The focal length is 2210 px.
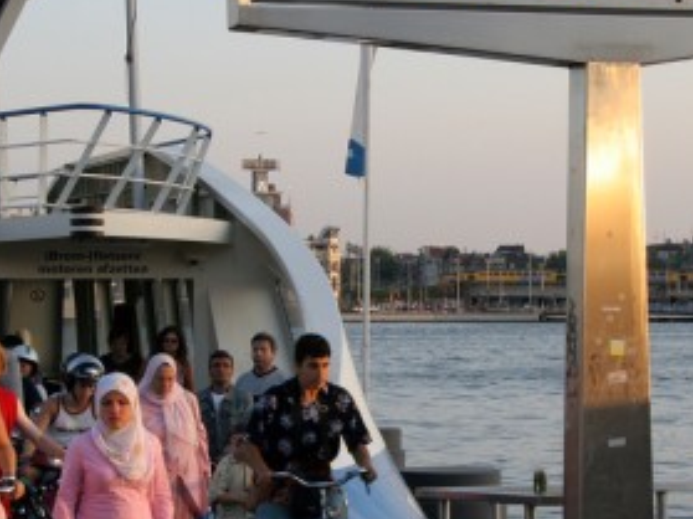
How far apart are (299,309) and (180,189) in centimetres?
169

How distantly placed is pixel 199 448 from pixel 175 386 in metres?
0.36

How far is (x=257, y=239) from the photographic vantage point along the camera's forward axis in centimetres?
1745

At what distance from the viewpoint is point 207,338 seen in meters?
17.8

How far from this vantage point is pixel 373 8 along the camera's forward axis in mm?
9385

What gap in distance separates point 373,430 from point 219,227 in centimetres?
209

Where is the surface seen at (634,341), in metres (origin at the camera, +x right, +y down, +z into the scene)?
(1.26, 0.36, 9.68)

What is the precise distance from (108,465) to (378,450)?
758 cm

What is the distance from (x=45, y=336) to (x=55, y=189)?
2228 millimetres

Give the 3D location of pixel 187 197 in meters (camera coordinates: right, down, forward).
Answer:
(-1.26, -0.49, 17.69)

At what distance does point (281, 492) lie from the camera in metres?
9.86

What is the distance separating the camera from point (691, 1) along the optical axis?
383 inches

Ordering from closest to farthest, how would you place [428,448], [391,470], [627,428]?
[627,428], [391,470], [428,448]

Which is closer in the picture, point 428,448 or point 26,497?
point 26,497

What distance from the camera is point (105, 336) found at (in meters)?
19.9

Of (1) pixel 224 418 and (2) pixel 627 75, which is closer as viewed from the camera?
(2) pixel 627 75

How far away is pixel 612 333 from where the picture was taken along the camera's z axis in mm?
9627

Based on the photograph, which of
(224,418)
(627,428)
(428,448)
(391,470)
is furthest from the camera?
(428,448)

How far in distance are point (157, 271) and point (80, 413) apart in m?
5.42

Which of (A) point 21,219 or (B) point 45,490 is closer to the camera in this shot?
(B) point 45,490

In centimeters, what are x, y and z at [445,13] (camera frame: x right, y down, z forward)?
(42, -105, 950)

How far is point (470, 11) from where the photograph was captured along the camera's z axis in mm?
9532

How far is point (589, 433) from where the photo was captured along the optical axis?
31.4 ft
